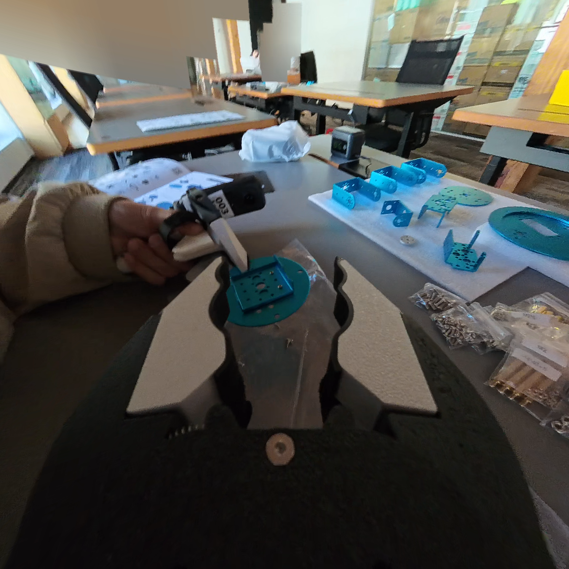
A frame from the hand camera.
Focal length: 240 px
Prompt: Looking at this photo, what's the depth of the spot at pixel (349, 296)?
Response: 10.0 cm

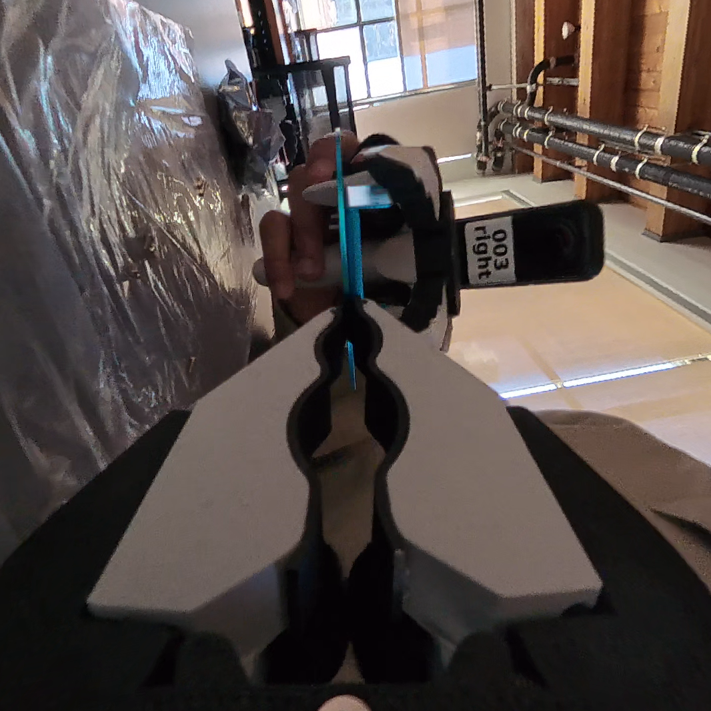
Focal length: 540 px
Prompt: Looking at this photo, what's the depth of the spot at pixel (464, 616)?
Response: 6.7 cm

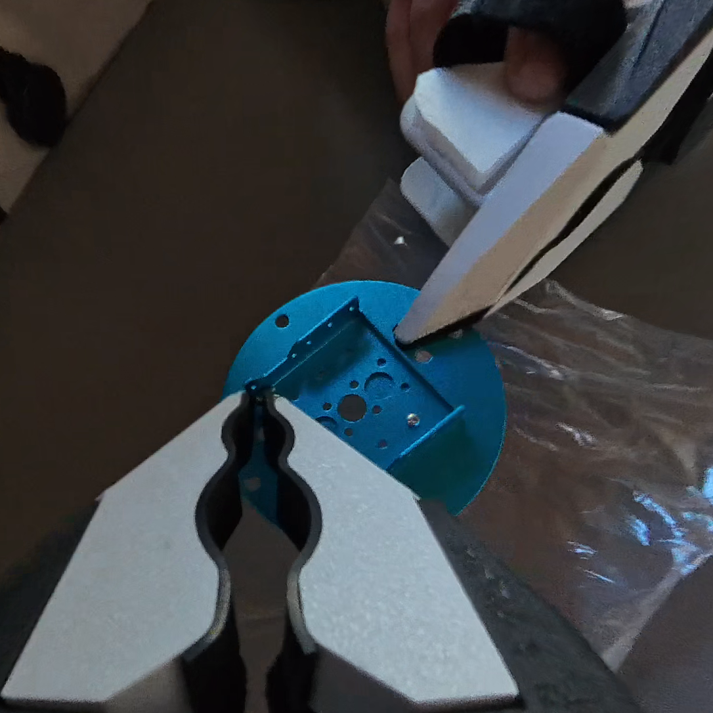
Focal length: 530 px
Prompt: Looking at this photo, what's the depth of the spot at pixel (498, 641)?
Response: 6.9 cm

